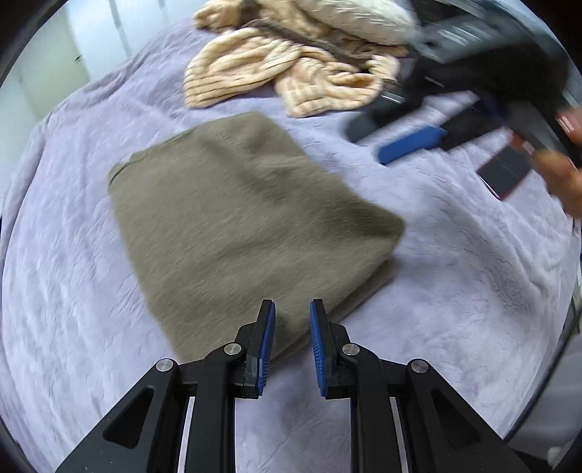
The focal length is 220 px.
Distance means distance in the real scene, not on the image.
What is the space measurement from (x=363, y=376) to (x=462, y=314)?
20.2 centimetres

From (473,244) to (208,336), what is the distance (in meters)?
0.314

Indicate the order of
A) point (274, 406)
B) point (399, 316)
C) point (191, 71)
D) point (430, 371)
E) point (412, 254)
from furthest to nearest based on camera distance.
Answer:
1. point (191, 71)
2. point (412, 254)
3. point (399, 316)
4. point (274, 406)
5. point (430, 371)

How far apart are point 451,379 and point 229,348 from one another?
216mm

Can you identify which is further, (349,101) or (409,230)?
(349,101)

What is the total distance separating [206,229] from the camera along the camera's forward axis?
19.4 cm

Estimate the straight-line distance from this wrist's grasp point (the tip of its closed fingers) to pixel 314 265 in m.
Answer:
0.059

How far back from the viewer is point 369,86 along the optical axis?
0.327 meters

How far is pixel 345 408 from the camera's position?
0.152m

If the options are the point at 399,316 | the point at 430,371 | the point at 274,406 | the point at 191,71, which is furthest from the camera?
the point at 191,71

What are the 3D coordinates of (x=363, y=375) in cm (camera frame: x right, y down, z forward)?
(2.4, 4.3, 6.4)

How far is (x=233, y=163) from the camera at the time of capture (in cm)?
21.6

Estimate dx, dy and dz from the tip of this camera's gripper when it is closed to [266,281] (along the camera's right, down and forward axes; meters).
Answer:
(-0.021, -0.007, 0.048)

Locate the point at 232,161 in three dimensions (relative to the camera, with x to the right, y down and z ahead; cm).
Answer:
(-6.2, -8.9, 21.6)

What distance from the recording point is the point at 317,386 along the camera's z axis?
16.3 cm

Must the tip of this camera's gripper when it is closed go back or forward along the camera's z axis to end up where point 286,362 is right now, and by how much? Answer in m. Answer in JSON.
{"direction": "forward", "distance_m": 0.042}

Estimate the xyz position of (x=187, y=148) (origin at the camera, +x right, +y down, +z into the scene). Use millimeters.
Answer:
(-127, -119, 233)

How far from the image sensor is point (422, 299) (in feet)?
0.644

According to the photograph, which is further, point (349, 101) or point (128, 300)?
point (349, 101)

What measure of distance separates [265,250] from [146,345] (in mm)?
158

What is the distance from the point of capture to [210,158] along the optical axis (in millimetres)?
223

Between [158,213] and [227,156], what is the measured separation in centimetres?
9.4

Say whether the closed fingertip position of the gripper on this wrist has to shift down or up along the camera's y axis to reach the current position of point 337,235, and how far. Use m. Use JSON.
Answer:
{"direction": "up", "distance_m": 0.045}

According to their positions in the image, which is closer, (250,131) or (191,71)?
(250,131)

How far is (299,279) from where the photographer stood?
179mm

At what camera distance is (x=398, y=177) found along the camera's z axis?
268 mm

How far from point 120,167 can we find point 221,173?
167 mm
